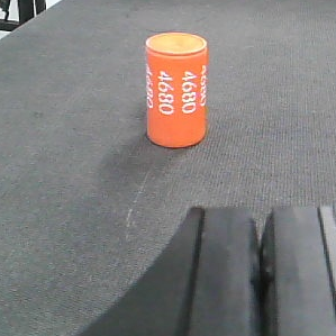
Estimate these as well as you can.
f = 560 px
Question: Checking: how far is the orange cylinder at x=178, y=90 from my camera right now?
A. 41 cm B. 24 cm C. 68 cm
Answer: A. 41 cm

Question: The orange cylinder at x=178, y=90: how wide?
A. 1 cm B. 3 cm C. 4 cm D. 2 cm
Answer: C. 4 cm

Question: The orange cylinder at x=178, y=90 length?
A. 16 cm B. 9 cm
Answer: B. 9 cm

